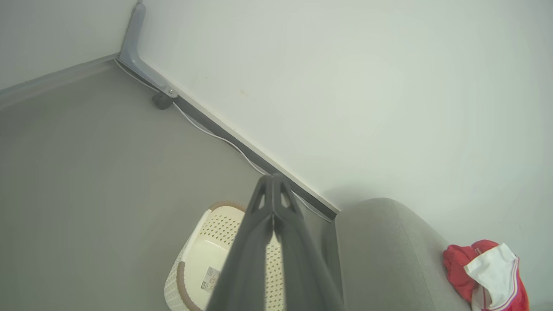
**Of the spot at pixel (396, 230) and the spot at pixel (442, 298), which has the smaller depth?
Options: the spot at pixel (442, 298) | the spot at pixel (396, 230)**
the spot at pixel (442, 298)

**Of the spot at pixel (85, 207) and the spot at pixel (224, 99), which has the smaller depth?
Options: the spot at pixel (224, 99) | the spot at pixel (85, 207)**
the spot at pixel (85, 207)

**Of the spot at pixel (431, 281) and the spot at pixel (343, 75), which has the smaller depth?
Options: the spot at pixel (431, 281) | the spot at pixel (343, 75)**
the spot at pixel (431, 281)

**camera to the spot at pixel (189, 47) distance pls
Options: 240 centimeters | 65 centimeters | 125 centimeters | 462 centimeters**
65 centimeters

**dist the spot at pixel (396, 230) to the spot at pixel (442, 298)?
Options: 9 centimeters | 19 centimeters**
19 centimeters

